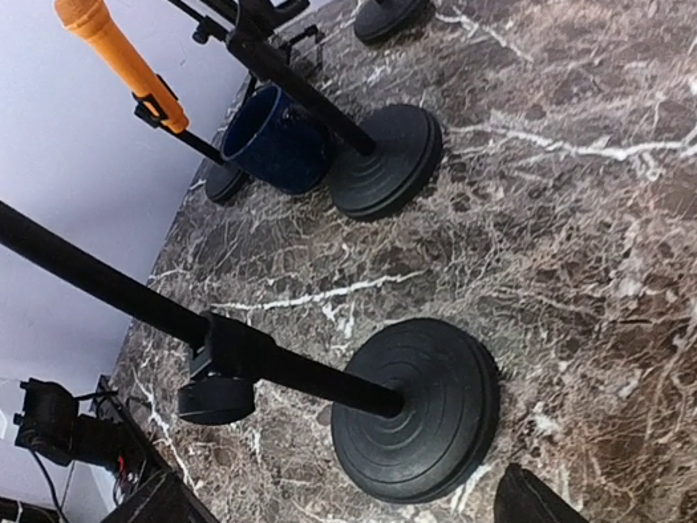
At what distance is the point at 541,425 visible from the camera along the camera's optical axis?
0.670 ft

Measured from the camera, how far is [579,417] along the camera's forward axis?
192mm

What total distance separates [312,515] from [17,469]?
63.9cm

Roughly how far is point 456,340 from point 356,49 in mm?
408

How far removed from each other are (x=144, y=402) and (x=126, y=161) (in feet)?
1.351

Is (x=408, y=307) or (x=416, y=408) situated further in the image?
(x=408, y=307)

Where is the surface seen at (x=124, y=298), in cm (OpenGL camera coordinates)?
(-7.6, -1.2, -14.2)

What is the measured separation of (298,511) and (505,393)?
168mm

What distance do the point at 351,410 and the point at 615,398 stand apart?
0.510 ft

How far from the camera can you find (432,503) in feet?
0.735

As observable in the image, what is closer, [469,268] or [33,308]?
[469,268]

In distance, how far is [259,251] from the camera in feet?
1.530

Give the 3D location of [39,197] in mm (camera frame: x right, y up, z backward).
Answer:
(-490, 104, -602)

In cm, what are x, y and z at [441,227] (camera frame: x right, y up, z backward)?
(6.4, 2.3, -30.8)

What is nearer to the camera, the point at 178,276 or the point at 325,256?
the point at 325,256

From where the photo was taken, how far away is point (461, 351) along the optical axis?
0.804ft

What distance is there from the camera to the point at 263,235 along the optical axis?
47.4 centimetres

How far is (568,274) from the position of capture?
228 millimetres

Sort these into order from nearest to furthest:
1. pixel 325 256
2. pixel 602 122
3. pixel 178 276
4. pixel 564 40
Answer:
pixel 602 122 < pixel 564 40 < pixel 325 256 < pixel 178 276

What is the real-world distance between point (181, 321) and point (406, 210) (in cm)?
21.9

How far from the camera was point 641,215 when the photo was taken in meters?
0.209

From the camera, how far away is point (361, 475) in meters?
0.250

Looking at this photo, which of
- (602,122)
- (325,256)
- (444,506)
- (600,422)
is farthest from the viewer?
(325,256)
